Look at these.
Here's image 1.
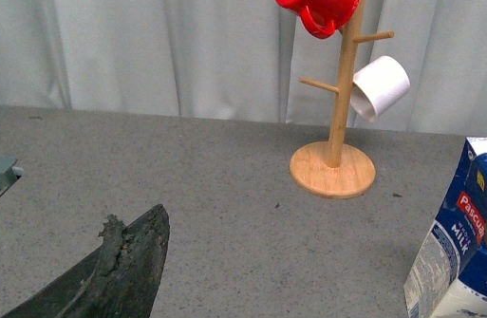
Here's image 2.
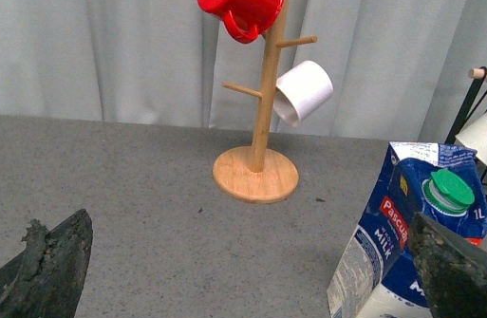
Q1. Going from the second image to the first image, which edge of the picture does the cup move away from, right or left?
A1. left

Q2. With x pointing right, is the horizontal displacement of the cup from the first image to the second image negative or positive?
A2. negative

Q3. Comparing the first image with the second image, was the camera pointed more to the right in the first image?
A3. no

